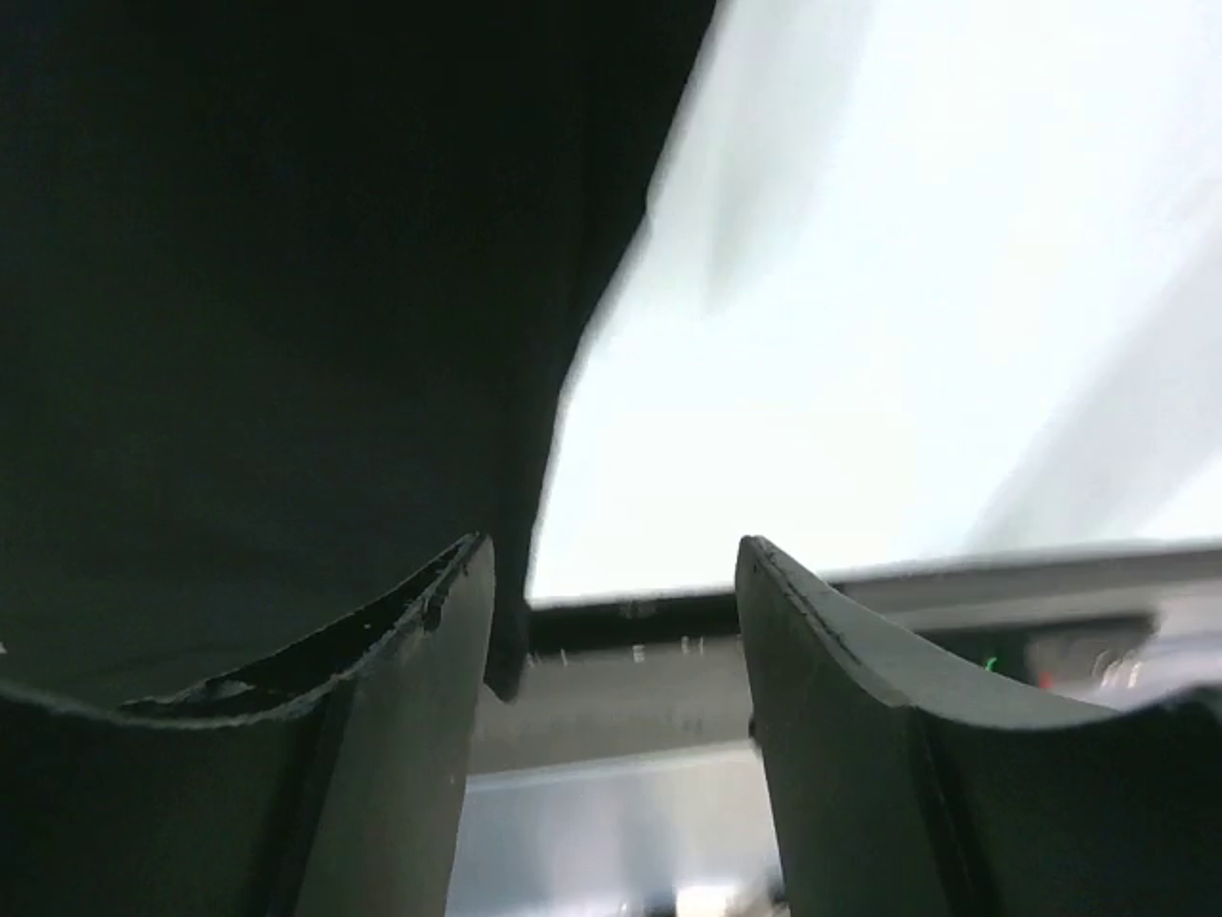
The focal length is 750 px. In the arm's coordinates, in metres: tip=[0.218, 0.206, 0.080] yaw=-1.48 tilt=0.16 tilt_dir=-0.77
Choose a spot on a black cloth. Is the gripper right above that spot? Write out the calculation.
Black cloth: pixel (316, 239)
Going straight down, the gripper lands at: (582, 343)
Error right in the image ≈ -0.057 m
Error up in the image ≈ 0.040 m
Image right, in the arm's axes = (cos(yaw), sin(yaw)) = (cos(-1.48), sin(-1.48)) = (0.091, -0.996)
Image up, in the arm's axes = (-sin(yaw), cos(yaw)) = (0.996, 0.091)
Move = error right · image right + error up · image up = -0.057 · (0.091, -0.996) + 0.040 · (0.996, 0.091) = (0.035, 0.060) m
Target = tip + move = (0.218, 0.206) + (0.035, 0.060) = (0.253, 0.266) m
Length of the move = √(0.035² + 0.060²) = 0.069 m
Lined up (within 0.02 m)? 0.069 ≥ 0.02, so no
